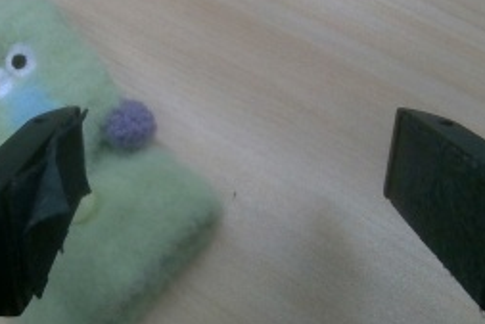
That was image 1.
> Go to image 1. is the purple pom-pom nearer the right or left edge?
left
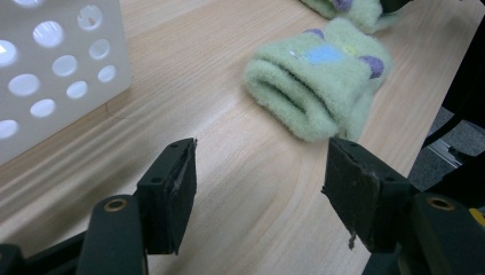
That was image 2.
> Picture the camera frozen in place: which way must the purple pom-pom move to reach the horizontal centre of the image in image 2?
left
